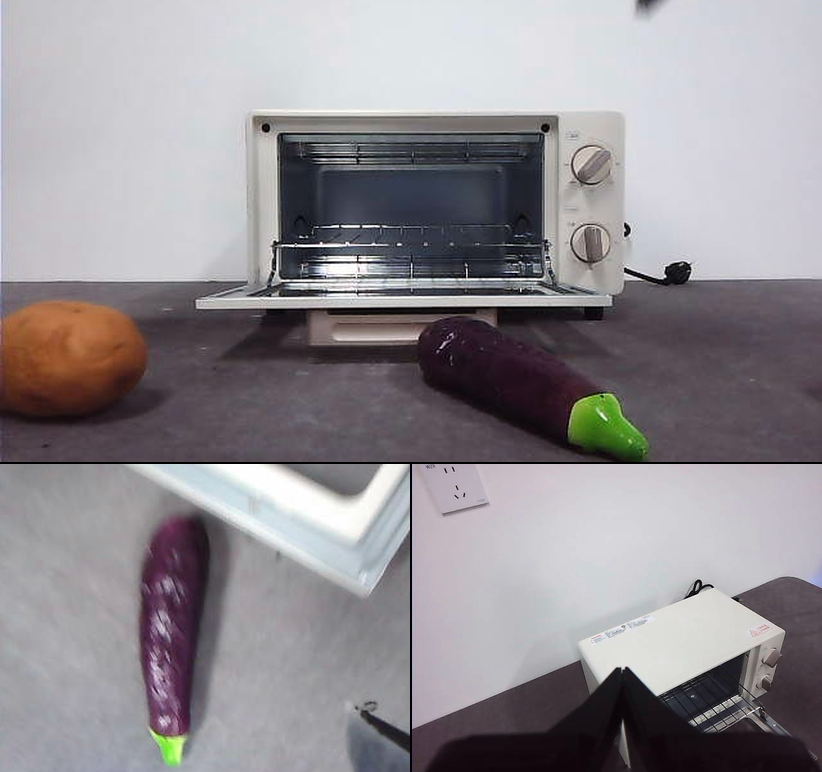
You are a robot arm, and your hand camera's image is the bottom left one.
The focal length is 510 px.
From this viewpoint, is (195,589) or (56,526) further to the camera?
(56,526)

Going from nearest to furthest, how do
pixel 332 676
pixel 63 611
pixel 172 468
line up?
pixel 172 468 → pixel 332 676 → pixel 63 611

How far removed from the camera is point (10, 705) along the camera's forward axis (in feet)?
1.226

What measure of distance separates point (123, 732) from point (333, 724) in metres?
0.146

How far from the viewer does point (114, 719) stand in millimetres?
364

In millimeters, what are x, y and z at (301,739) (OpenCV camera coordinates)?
(65, 82, 346)

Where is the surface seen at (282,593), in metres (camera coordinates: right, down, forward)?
(0.053, -0.017, 0.351)

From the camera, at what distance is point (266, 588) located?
0.353 meters

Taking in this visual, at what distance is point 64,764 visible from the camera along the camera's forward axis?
36.8 centimetres

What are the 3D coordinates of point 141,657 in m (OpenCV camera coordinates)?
(-0.042, 0.026, 0.332)

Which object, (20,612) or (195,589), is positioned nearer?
(195,589)

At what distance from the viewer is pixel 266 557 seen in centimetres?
35.4

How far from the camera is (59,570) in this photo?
0.371 metres

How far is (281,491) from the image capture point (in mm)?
313

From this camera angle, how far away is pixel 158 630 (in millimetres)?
320

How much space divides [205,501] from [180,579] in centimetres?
5.1

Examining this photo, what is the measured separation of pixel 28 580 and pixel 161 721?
148 millimetres

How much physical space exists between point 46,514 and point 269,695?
0.210 meters

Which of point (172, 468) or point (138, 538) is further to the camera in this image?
point (138, 538)

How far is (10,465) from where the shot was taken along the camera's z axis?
37.9cm

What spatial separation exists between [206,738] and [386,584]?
16.0cm

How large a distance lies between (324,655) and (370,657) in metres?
0.028

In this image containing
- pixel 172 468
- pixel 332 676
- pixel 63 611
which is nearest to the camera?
pixel 172 468
